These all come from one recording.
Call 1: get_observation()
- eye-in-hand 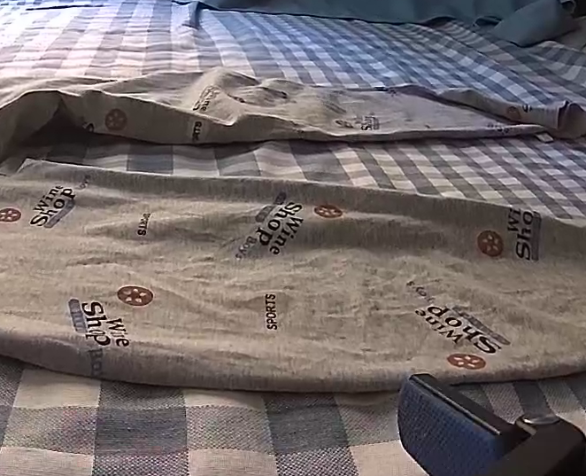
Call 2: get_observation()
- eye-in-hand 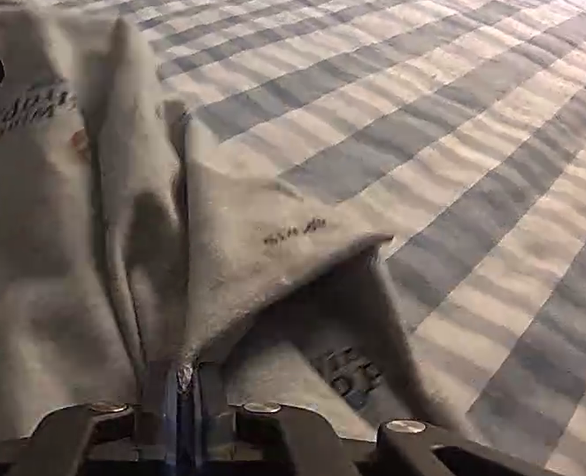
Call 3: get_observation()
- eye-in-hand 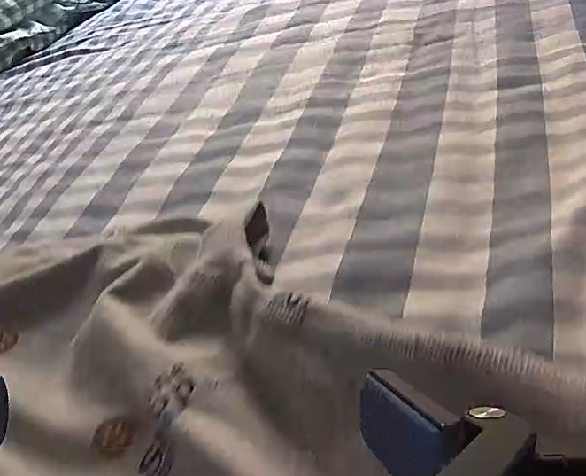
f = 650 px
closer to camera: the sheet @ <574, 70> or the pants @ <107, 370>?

pants

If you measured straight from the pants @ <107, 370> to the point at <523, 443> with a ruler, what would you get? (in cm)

20.0

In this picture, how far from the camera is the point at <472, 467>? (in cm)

8.1

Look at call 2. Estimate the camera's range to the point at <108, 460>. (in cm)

8.9

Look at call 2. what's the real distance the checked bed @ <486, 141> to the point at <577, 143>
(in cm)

7.4

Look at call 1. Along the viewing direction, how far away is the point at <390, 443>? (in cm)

23.8

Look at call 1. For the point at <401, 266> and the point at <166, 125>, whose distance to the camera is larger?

point at <166, 125>

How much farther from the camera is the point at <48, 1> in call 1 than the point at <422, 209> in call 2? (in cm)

85.6

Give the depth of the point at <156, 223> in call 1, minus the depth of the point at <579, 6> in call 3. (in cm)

-8.0

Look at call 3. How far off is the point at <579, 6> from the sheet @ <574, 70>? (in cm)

11.1

